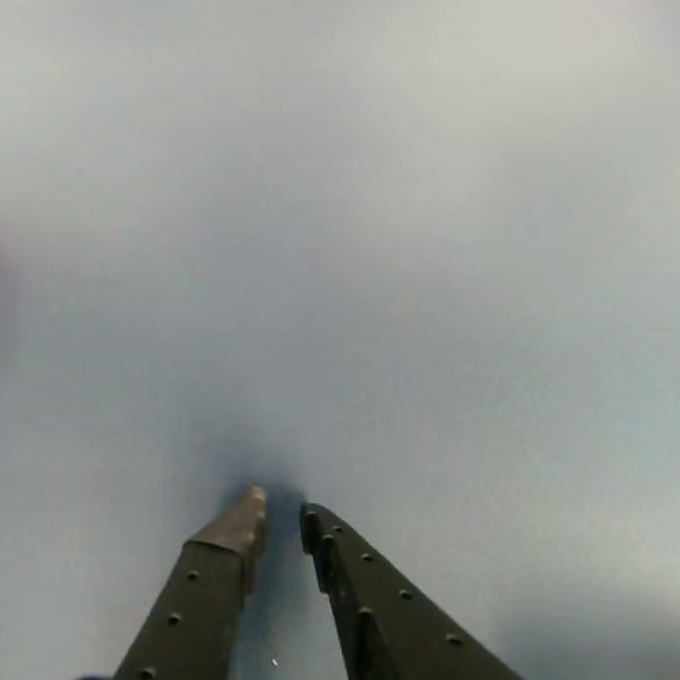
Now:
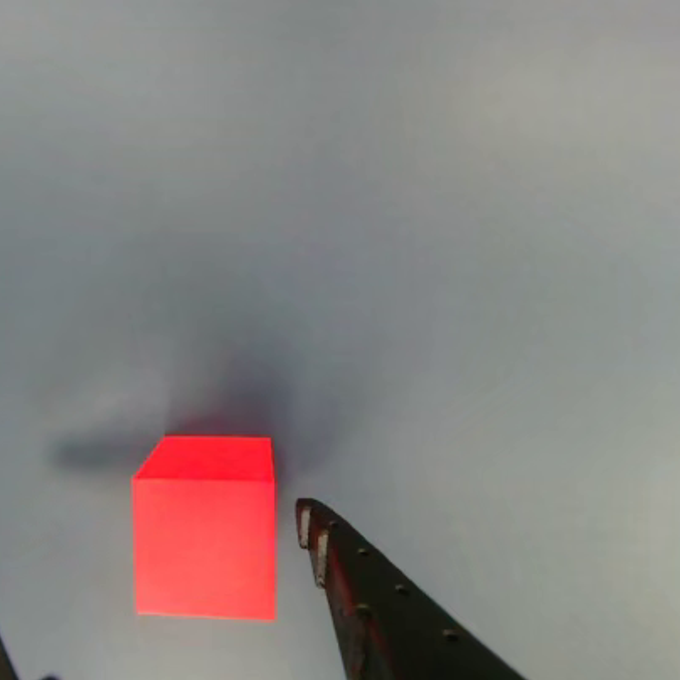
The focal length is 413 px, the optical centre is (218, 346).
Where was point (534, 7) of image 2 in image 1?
out of view
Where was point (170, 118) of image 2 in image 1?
out of view
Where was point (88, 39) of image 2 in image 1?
out of view
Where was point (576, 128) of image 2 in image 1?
out of view
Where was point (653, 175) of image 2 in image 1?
out of view
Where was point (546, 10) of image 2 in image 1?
out of view
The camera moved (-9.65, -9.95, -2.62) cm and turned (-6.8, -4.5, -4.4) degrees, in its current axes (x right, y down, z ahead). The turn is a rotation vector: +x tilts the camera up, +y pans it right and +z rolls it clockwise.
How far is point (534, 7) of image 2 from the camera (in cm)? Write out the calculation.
Match in image 1: out of view, so can't triangulate
Depth ≈ 12.6 cm
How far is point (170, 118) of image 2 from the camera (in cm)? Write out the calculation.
Match in image 1: out of view, so can't triangulate
Depth ≈ 13.8 cm
